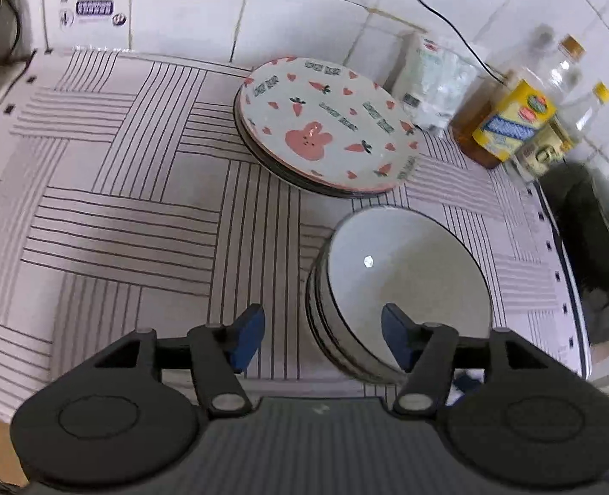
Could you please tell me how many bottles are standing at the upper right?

Two bottles.

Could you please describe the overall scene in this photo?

A dark gripper with blue-tipped fingers is seen above a surface covered with a striped cloth. A stack of light-coloured dishes sits near the gripper, with a decorated plate on another dish behind it. Bottles and a white packet stand near a tiled wall at the back.

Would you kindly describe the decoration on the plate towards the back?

It has a pink rabbit face, small carrots, hearts and some dark lettering on a pale background.

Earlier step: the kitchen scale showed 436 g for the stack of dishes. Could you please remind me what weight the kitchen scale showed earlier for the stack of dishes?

The kitchen scale showed 436 g.

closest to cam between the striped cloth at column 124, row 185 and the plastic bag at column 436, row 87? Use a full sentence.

In this photo, of the striped cloth at column 124, row 185 and the plastic bag at column 436, row 87, the one closer to the camera is the striped cloth.

